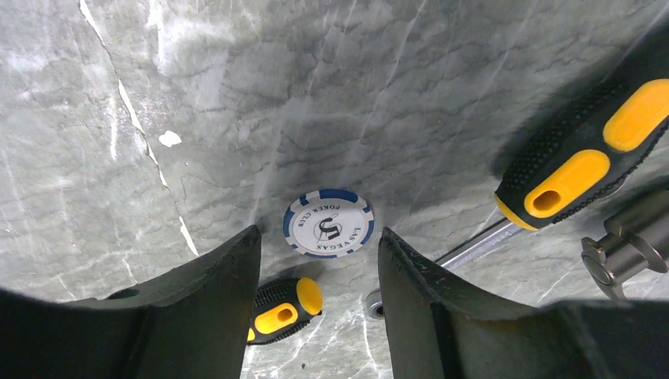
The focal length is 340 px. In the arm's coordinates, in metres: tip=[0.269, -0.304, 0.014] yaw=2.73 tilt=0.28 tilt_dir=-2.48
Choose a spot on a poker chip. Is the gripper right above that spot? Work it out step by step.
Poker chip: pixel (328, 219)
Going straight down, the gripper lands at: (319, 228)
Error right in the image: about 0.004 m
Error up in the image: about 0.005 m
Image right, in the arm's axes = (cos(yaw), sin(yaw)) = (cos(2.73), sin(2.73)) = (-0.916, 0.400)
Image up, in the arm's axes = (-sin(yaw), cos(yaw)) = (-0.400, -0.916)
Move = error right * image right + error up * image up = 0.004 * (-0.916, 0.400) + 0.005 * (-0.400, -0.916) = (-0.006, -0.003) m
Goal = tip + move = (0.269, -0.304) + (-0.006, -0.003) = (0.263, -0.307) m
Length of the move = sqrt((-0.006)^2 + (-0.003)^2) = 0.007 m
Lined up (within 0.02 m)? 0.007 < 0.02, so yes
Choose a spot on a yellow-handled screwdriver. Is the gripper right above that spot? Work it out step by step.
Yellow-handled screwdriver: pixel (289, 298)
Going straight down, the gripper lands at: (319, 228)
Error right in the image: about -0.016 m
Error up in the image: about -0.028 m
Image right, in the arm's axes = (cos(yaw), sin(yaw)) = (cos(2.73), sin(2.73)) = (-0.916, 0.400)
Image up, in the arm's axes = (-sin(yaw), cos(yaw)) = (-0.400, -0.916)
Move = error right * image right + error up * image up = -0.016 * (-0.916, 0.400) + (-0.028) * (-0.400, -0.916) = (0.026, 0.019) m
Goal = tip + move = (0.269, -0.304) + (0.026, 0.019) = (0.295, -0.285) m
Length of the move = sqrt(0.026^2 + 0.019^2) = 0.032 m
Lined up (within 0.02 m)? 0.032 >= 0.02, so no
